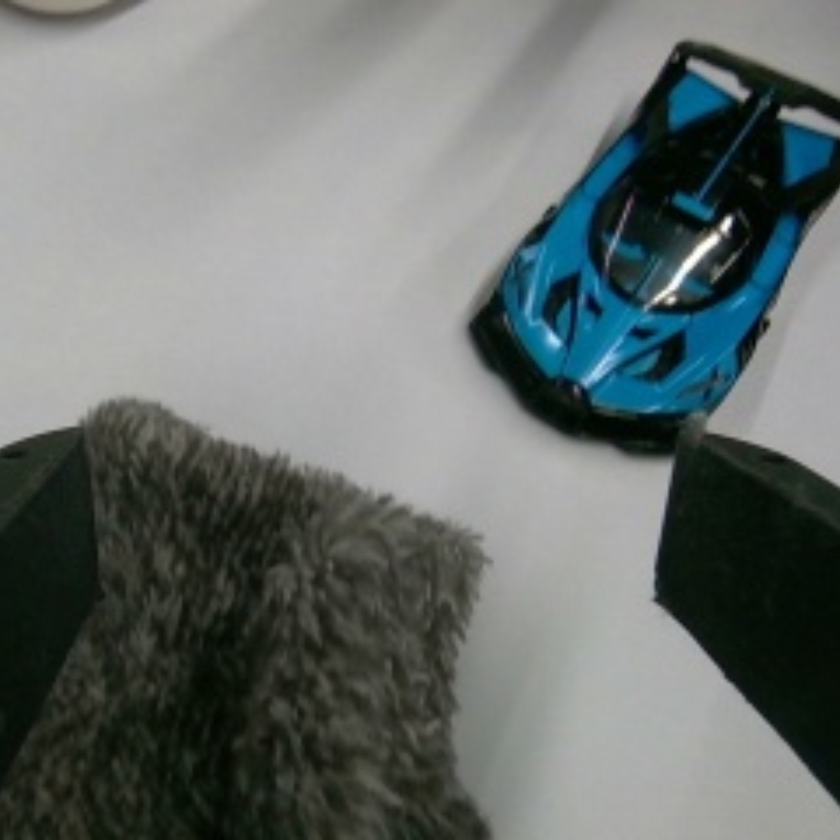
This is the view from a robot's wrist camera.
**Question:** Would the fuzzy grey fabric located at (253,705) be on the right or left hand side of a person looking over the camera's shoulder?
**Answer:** Left

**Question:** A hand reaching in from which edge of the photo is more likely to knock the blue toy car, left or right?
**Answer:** Right

